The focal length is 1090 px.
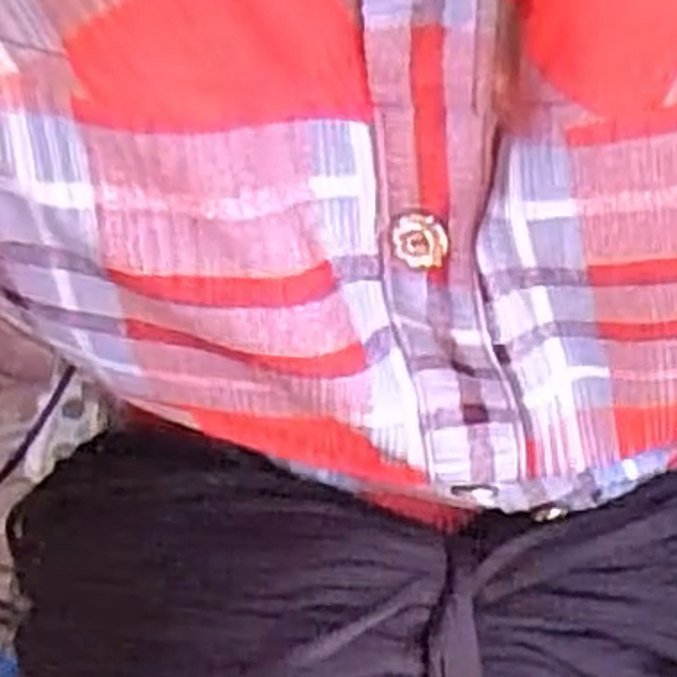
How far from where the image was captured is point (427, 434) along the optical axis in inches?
10.29

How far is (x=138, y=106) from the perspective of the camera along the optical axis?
0.672ft

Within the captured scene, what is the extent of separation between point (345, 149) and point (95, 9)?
0.056 m

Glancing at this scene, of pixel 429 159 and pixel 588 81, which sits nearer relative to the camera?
pixel 588 81

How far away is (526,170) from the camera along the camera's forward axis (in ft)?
0.675

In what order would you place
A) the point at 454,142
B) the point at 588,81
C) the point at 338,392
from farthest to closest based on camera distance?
the point at 338,392 > the point at 454,142 > the point at 588,81

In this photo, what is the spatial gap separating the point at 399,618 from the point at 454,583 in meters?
0.020

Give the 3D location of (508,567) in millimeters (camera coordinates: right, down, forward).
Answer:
(52, 70, 325)

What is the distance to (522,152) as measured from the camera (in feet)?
0.671

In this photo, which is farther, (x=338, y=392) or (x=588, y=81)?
(x=338, y=392)

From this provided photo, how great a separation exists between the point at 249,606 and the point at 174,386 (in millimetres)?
111

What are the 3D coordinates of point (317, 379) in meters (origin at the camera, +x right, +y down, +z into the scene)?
(-0.004, 0.009, 0.240)

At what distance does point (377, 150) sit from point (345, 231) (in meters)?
0.019

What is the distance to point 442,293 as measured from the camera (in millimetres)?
235

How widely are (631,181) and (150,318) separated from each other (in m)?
0.102

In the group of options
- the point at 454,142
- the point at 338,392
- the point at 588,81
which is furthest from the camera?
the point at 338,392

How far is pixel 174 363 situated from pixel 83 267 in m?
0.032

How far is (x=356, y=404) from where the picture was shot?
24.6 centimetres

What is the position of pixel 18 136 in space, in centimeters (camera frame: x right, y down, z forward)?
(-5.5, -3.4, 21.0)

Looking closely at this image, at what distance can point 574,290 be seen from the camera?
22.4 centimetres

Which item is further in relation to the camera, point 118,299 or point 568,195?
point 118,299

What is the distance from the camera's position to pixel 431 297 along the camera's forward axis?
0.237m

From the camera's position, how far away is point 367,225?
0.240 meters
